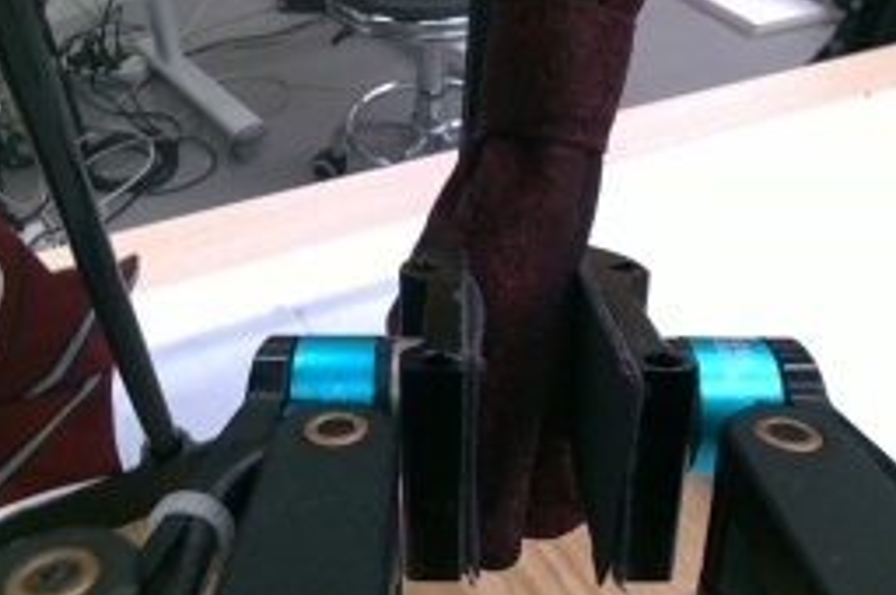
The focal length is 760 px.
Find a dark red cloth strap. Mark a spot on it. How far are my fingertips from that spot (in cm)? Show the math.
Where the fingertips would meet: pixel (509, 326), depth ≈ 11.4 cm
Dark red cloth strap: pixel (561, 40), depth ≈ 7.4 cm
Forward = object depth − fingertip depth = 7.4 − 11.4 = -4.0 cm
Right of the fingertips ≈ 0.2 cm
Down from the fingertips ≈ -3.0 cm
Distance = √(forward² + right² + down²) = √((-4.0)² + 0.2² + (-3.0)²) = 5.0 cm
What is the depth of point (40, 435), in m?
0.174
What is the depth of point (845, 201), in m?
0.348
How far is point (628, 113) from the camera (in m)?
0.440
